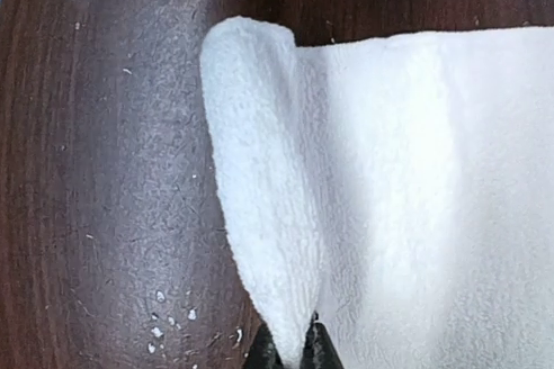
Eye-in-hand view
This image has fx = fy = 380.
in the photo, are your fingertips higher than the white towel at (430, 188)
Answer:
no
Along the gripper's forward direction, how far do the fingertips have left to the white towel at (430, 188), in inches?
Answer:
1.5 in
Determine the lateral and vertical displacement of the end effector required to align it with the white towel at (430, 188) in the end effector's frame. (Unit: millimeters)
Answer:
right: 45 mm / up: 24 mm
